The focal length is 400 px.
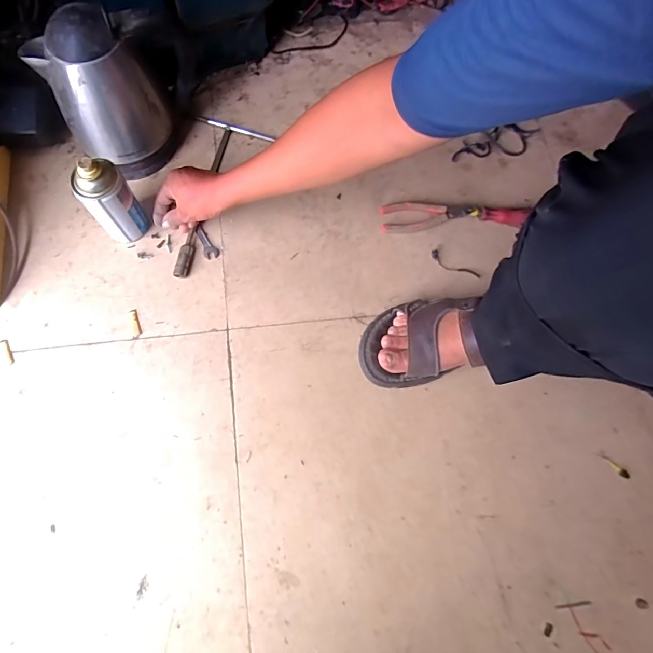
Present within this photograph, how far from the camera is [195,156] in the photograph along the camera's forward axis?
0.650m

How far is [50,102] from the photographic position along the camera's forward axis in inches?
22.45

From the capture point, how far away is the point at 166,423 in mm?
572

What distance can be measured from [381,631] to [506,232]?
23.73 inches

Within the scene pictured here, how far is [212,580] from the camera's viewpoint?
556 millimetres

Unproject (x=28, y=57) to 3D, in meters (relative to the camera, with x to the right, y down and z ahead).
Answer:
(-0.373, -0.336, 0.419)

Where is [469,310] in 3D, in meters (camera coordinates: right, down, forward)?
(0.190, -0.027, 0.592)

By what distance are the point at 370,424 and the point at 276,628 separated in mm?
274

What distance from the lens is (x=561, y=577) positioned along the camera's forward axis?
0.626m

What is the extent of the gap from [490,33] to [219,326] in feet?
1.594

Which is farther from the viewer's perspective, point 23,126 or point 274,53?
point 274,53

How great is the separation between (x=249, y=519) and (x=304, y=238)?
415 millimetres

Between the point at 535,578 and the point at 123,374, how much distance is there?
0.612 m

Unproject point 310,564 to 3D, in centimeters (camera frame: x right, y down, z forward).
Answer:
(-2.8, 30.3, 57.8)

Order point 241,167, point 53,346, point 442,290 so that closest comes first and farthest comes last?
point 241,167 → point 53,346 → point 442,290

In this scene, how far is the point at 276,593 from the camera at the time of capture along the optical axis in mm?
565

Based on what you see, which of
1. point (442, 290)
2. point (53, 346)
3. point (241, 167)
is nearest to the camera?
point (241, 167)

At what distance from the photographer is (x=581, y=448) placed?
66.2 cm

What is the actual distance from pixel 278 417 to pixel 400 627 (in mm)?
291

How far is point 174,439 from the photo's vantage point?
0.572 m

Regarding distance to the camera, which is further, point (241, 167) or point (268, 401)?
point (268, 401)

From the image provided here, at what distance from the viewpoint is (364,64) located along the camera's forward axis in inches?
29.89
